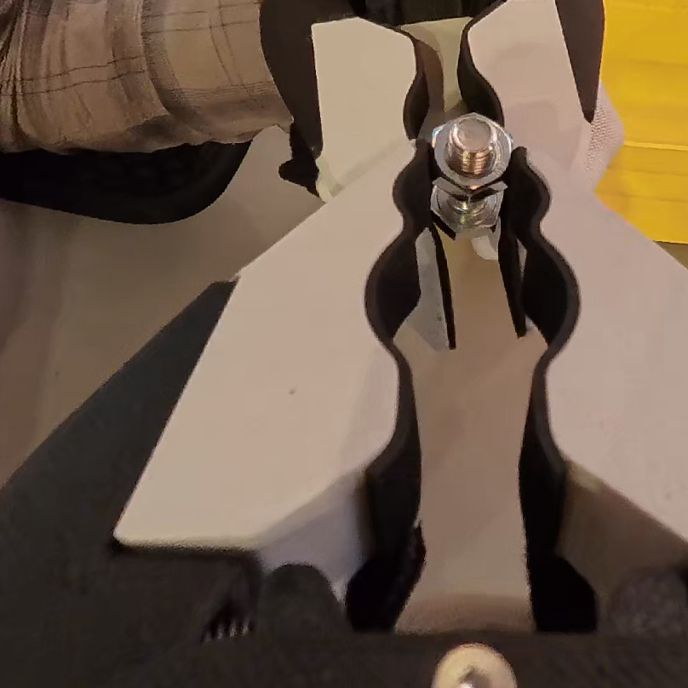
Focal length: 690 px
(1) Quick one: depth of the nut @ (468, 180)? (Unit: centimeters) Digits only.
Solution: 13.2
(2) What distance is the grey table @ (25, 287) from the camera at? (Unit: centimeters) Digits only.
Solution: 43.9
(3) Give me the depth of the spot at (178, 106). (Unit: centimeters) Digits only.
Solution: 37.1
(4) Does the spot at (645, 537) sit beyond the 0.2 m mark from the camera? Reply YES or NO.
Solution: NO
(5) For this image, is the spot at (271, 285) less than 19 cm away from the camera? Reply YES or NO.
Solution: YES
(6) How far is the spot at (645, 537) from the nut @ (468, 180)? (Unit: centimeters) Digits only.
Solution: 8.4
